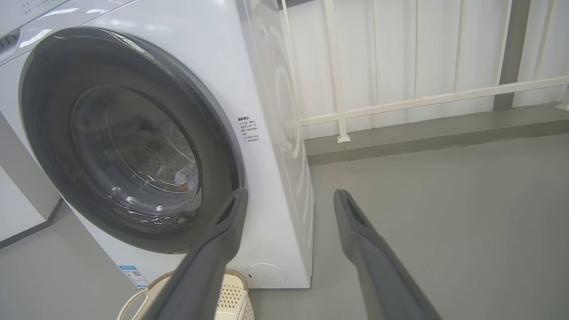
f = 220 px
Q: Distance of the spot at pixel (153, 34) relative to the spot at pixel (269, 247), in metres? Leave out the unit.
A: 0.460
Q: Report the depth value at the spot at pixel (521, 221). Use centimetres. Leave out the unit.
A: 57.3
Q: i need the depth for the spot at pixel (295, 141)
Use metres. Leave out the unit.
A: 0.602
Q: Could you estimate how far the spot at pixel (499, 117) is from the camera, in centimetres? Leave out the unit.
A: 105.2
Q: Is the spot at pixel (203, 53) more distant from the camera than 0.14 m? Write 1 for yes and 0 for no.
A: 1
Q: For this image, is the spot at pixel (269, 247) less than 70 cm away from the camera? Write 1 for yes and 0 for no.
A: 1
